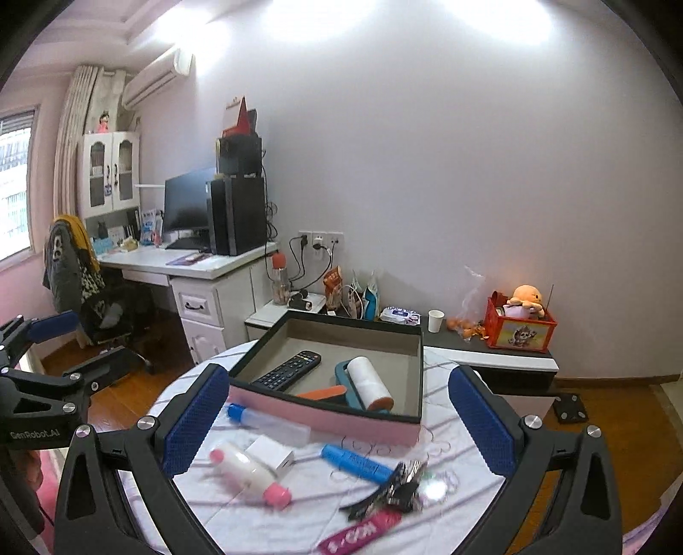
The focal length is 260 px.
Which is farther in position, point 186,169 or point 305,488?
point 186,169

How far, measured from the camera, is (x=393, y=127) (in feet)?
3.348

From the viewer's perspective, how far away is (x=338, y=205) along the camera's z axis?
1242 mm

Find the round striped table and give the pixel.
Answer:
(265,525)

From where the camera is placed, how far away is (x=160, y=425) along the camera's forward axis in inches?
2.39

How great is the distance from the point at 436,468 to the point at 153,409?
0.432 m

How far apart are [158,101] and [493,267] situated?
104.00 inches

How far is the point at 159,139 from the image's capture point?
4.747ft

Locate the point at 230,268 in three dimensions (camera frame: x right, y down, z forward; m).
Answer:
(-0.452, -0.103, 1.060)

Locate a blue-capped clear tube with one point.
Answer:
[265,423]

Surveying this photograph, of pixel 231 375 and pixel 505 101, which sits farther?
pixel 505 101

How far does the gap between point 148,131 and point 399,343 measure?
243.2 centimetres

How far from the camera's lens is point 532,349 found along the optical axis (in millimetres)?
934

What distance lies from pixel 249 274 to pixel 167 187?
0.933 metres

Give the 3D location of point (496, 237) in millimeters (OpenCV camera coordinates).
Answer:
(732, -253, 1030)

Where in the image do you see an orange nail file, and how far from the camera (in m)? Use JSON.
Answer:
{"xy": [325, 392], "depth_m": 0.367}

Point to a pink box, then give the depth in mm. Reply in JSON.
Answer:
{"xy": [325, 412], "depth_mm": 310}

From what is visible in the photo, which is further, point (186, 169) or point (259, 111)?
point (186, 169)

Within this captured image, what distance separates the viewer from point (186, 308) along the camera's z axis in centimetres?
107.2

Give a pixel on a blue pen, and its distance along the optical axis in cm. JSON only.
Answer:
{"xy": [357, 463], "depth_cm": 26.5}

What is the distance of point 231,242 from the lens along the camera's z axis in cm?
112.4

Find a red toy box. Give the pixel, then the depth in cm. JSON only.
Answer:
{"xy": [519, 331], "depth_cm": 93.7}

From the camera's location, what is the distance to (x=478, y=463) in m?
0.249
